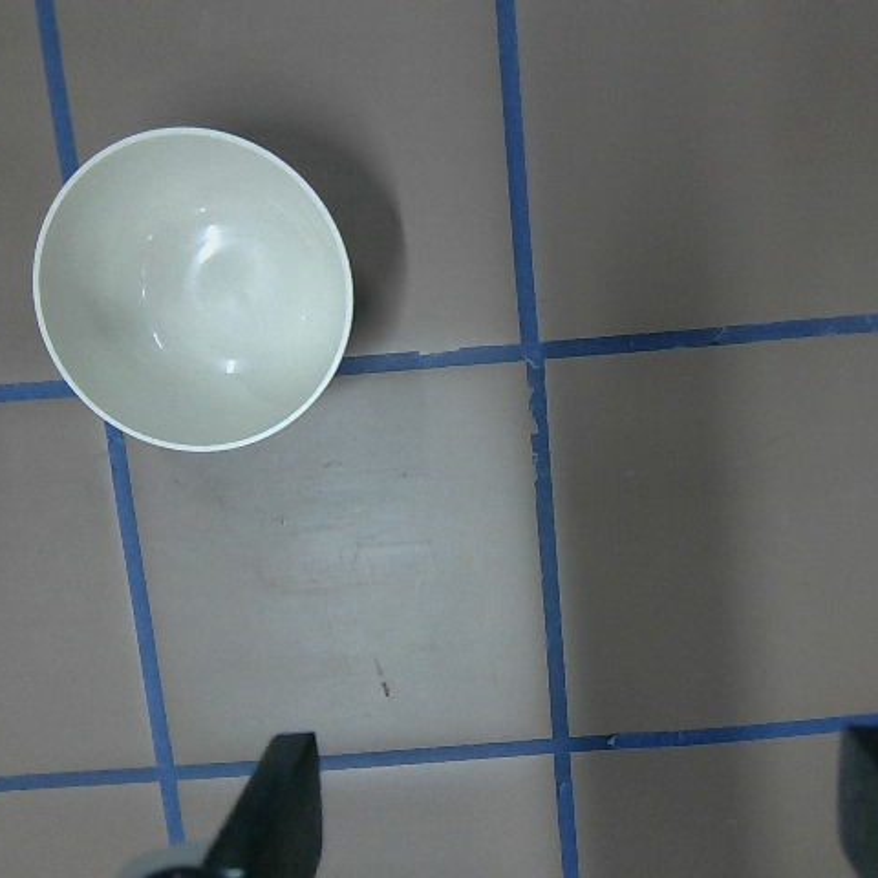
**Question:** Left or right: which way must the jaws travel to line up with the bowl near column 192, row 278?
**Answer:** The answer is left.

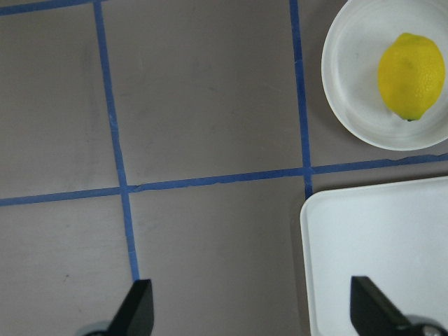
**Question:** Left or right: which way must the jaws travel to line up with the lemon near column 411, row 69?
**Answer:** The answer is right.

